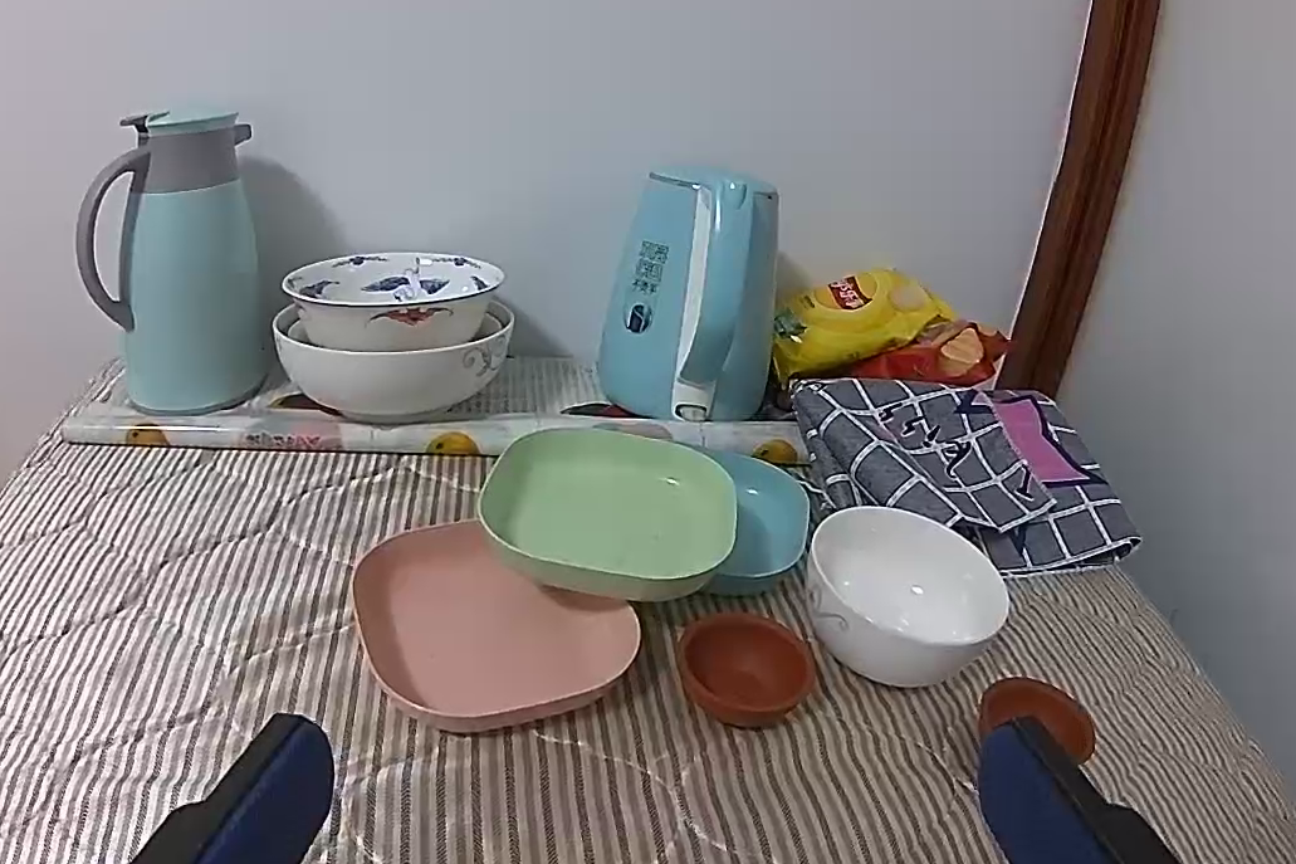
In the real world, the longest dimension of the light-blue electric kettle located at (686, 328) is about 7.7 inches.
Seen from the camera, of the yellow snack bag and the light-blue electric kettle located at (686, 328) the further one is the yellow snack bag.
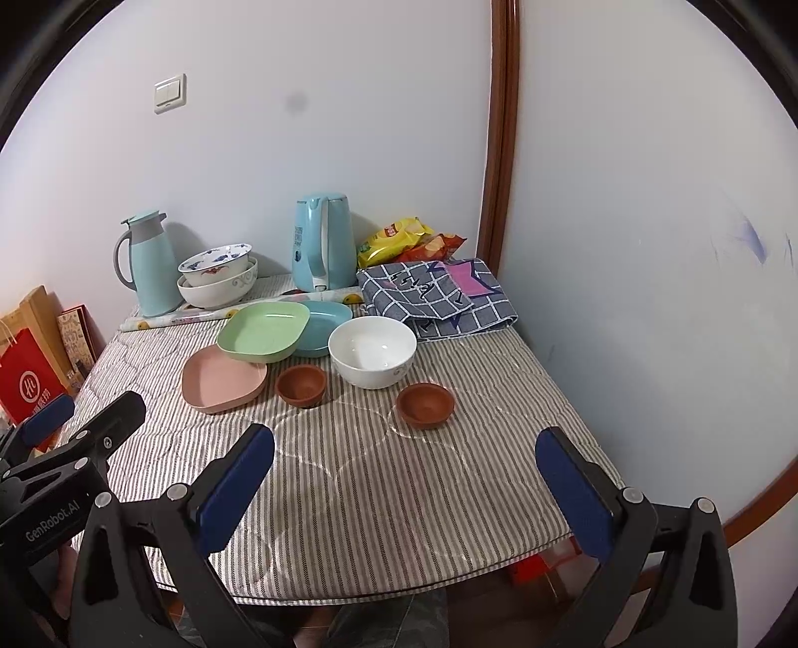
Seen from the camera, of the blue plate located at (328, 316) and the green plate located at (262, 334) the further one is the blue plate.
